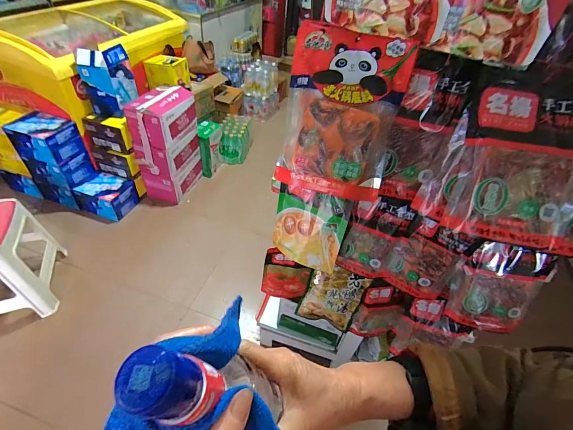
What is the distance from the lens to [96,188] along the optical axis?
5.610 feet

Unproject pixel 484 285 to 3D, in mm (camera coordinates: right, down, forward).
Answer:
(427, 153, 656)

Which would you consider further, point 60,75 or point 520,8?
point 60,75

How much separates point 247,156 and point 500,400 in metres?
2.166

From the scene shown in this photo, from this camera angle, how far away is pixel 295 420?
10.32 inches

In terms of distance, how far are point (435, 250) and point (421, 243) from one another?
33mm

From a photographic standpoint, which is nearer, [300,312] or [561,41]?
[561,41]

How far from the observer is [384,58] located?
1.511ft

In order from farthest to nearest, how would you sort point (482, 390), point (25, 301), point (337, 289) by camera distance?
point (25, 301), point (337, 289), point (482, 390)

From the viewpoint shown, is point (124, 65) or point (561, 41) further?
point (124, 65)

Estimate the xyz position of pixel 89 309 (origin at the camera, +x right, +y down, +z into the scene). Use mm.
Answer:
(-920, 440, 1416)

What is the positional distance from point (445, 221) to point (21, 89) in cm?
219.5

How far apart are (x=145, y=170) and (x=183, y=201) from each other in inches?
10.92

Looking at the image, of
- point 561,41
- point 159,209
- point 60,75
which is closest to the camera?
point 561,41

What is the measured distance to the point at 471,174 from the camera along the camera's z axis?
18.44 inches

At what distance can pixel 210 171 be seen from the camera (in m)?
2.113

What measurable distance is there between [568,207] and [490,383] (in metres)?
0.331

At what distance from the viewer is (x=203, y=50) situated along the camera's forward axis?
2164mm

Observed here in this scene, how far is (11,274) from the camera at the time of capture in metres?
1.192

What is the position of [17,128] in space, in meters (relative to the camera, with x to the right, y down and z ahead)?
(-1.369, -0.439, 1.542)

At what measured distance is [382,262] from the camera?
737 millimetres

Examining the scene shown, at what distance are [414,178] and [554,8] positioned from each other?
0.921 ft

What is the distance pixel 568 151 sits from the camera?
0.425m
